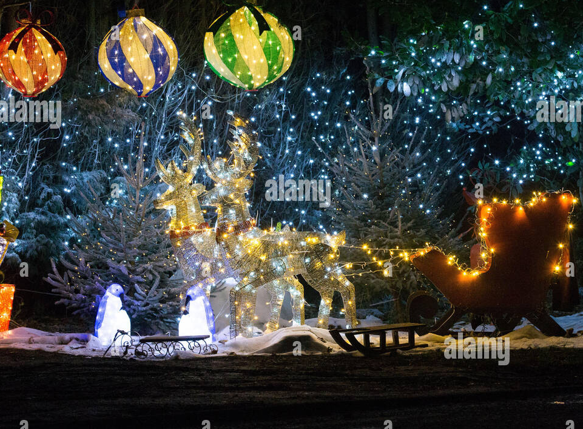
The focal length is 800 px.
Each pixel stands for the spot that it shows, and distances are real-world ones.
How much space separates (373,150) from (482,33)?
7.49ft

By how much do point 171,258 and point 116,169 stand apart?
4256 millimetres

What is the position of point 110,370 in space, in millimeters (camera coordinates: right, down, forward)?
(-1592, 1369, 7071)

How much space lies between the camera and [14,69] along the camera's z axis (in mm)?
9286

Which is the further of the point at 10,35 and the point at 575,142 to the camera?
the point at 575,142

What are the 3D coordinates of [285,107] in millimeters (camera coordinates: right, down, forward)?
(-128, -2255, 17016)

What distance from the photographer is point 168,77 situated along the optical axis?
30.1 ft

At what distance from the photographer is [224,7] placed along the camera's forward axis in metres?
14.6

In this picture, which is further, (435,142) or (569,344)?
(435,142)

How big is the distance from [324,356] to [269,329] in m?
1.62

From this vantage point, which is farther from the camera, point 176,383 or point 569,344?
point 569,344

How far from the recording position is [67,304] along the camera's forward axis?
11.3 m

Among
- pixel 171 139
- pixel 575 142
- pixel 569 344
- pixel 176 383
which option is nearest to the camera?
pixel 176 383

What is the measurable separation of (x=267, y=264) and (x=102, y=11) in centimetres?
772

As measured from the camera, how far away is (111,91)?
1363 centimetres

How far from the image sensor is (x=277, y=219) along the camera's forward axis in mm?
16674

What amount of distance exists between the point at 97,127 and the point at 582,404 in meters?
10.4

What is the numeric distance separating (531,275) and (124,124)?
8137mm

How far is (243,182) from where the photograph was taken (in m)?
9.20

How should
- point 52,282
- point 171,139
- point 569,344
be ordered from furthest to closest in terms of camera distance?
point 171,139
point 52,282
point 569,344

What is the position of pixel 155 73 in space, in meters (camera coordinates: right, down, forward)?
(-1.52, -1.58, 9.03)

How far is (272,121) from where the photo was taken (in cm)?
1705

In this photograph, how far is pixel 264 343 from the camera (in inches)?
330
